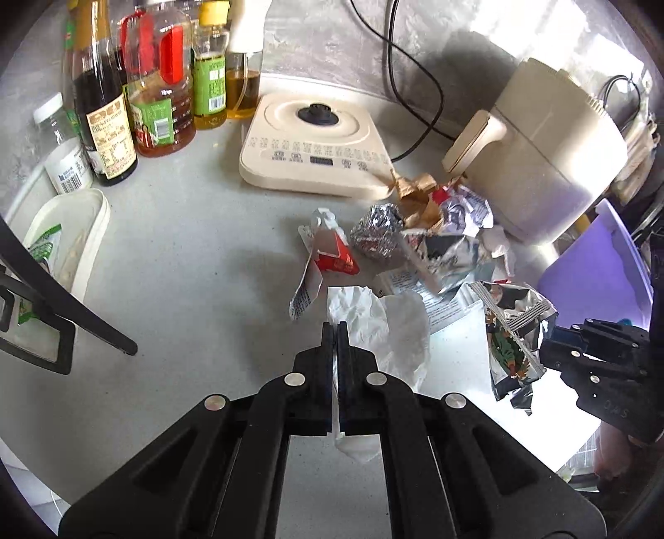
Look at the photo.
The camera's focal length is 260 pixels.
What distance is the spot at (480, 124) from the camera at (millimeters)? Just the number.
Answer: 250
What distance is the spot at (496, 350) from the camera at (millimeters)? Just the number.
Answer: 123
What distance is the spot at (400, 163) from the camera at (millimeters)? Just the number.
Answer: 331
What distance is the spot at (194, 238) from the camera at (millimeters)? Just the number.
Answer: 199
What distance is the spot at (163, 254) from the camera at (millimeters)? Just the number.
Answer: 183
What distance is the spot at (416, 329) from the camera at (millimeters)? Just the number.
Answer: 144
